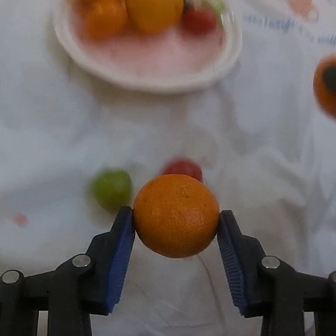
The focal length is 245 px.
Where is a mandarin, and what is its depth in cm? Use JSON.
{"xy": [176, 216], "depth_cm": 10.4}
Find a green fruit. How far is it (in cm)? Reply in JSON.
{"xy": [111, 188], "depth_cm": 16.7}
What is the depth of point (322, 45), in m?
0.30
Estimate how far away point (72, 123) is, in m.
0.19
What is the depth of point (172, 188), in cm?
11.4
